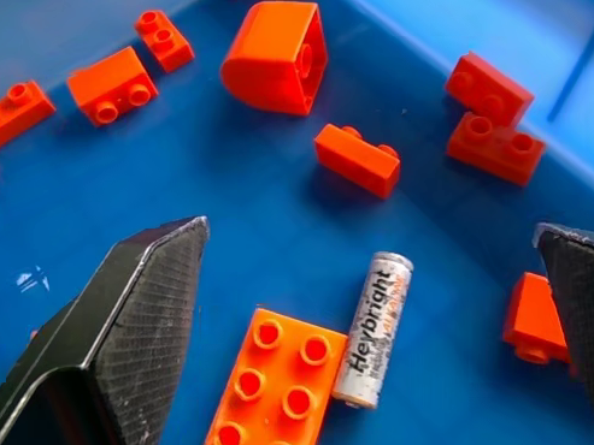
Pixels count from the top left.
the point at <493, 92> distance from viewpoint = 17.5 cm
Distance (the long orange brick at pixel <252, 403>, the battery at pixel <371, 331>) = 4.1 cm
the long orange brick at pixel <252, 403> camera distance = 14.2 cm
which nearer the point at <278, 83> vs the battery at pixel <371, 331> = The battery at pixel <371, 331>
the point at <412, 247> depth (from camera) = 16.8 cm
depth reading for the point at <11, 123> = 21.0 cm
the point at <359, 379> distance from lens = 14.1 cm
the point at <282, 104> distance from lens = 19.4 cm
